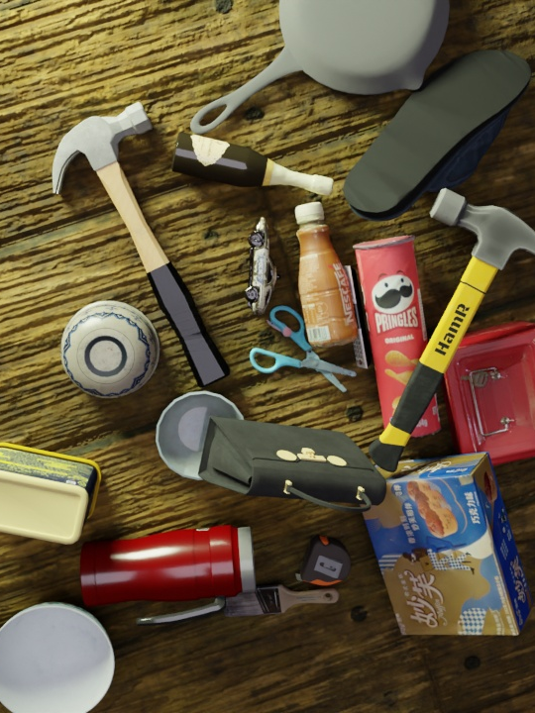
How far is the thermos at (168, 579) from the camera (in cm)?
107.4
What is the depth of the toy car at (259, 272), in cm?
105.5
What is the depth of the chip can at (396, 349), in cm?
107.4
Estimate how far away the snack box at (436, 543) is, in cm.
108.1
